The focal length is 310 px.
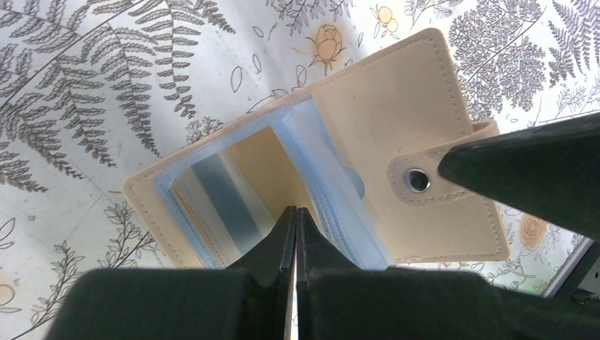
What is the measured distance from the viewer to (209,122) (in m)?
0.142

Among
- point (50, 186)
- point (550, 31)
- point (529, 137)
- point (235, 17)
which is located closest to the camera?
point (529, 137)

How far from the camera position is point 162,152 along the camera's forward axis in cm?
13.4

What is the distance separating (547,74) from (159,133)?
0.991ft

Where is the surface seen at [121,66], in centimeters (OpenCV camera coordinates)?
(-7.5, -4.4, 12.5)

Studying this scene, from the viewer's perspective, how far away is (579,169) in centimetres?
7.7

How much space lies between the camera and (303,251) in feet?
0.289

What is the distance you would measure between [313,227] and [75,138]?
10.1cm

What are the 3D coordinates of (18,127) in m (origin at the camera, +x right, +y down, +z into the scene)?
(-0.106, -0.017, 0.113)

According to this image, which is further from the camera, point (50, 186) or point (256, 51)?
point (256, 51)

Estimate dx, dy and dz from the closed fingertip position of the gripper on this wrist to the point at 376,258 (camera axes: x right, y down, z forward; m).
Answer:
(0.039, 0.024, 0.002)

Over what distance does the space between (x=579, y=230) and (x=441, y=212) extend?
0.148 feet

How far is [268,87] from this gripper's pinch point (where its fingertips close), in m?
0.063

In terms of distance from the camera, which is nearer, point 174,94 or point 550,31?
point 174,94

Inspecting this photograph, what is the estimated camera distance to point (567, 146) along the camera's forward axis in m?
0.076

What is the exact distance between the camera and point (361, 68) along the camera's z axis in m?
0.124

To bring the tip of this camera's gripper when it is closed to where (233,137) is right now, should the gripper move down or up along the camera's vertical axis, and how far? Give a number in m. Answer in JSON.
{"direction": "up", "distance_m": 0.035}

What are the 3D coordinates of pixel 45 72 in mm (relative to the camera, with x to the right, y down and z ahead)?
(-98, -38, 115)

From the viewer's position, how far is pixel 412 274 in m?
0.033

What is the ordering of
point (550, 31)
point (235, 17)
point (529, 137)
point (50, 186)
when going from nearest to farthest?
point (529, 137) → point (50, 186) → point (235, 17) → point (550, 31)

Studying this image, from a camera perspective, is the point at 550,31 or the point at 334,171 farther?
the point at 550,31

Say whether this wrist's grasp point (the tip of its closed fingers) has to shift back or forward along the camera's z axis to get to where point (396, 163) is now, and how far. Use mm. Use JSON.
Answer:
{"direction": "back", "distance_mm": 21}

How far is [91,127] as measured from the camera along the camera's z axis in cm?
12.2

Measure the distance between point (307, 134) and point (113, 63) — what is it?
87 mm

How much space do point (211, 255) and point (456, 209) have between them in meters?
0.108

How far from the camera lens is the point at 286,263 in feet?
0.264

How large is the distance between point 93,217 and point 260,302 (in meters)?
0.115
